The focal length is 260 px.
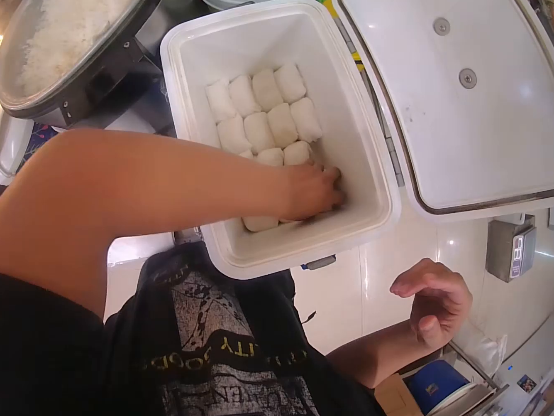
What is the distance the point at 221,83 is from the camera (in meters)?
0.401

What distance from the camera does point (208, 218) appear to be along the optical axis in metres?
0.193

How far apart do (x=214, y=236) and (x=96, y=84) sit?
0.715 ft

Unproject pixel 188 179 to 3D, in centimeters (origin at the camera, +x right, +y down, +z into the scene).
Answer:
(-6.4, -2.0, 17.6)

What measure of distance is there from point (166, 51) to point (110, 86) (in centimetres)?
9.1

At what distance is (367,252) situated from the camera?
1.494 meters

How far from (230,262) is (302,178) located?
0.443 ft

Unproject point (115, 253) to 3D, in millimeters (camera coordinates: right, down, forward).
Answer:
(-361, 107, 490)

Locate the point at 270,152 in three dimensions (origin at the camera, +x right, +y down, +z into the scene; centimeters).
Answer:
(-1.0, -9.2, 41.7)

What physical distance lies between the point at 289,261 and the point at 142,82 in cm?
26.2

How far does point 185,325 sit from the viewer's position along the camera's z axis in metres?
0.230

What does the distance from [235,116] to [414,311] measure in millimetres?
405

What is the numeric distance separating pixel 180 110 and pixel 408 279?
0.302 metres

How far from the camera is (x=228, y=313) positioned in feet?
0.765

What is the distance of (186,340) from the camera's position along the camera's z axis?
207 mm

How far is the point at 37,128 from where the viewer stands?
1.056 ft

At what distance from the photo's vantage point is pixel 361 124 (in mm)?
276

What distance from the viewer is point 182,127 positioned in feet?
0.844
